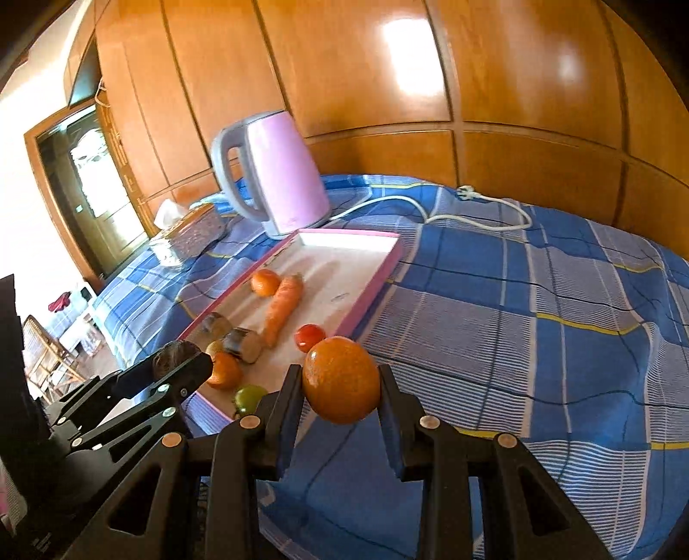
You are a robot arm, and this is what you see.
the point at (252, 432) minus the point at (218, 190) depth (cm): -75
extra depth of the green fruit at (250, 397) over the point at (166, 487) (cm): 16
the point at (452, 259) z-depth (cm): 33
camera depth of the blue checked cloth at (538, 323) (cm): 23
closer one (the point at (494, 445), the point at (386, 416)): point at (494, 445)
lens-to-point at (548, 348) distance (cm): 20
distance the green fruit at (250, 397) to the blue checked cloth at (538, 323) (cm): 30
